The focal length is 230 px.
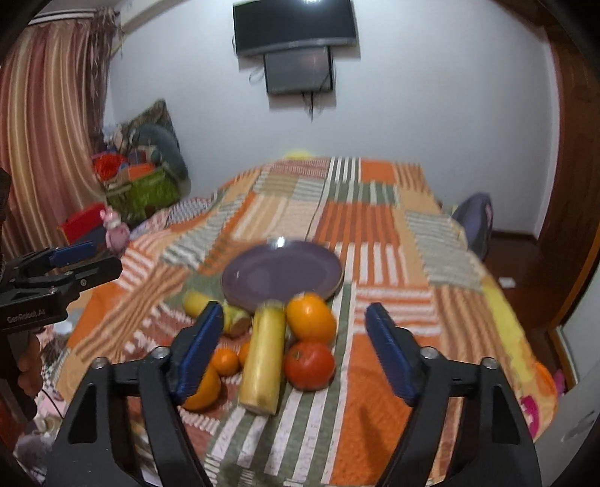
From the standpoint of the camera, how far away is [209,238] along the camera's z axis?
529 millimetres

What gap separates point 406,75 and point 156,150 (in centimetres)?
171.4

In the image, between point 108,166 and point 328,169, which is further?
point 108,166

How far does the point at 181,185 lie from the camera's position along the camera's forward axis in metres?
1.67

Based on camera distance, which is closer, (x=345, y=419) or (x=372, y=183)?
(x=345, y=419)

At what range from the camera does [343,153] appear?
133.2 centimetres

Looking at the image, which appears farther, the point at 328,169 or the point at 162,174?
the point at 162,174

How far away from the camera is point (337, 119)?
1.22 meters

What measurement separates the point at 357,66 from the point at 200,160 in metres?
1.25

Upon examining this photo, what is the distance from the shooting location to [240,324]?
0.894 feet

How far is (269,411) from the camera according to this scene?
0.16m

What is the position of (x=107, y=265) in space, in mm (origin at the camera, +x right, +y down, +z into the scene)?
(-142, 13, 135)

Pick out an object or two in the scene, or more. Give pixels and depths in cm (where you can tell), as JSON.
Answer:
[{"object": "TV", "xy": [294, 24]}, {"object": "cloth-covered table", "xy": [379, 232], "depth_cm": 45.8}, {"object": "empty purple plate", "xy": [281, 273], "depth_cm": 37.6}]

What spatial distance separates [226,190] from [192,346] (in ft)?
2.38

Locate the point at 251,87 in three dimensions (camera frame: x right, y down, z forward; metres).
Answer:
(-0.267, -1.016, 1.195)

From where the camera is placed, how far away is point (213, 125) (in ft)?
4.50

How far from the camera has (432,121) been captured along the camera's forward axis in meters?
1.08

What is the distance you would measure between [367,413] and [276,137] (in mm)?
1480
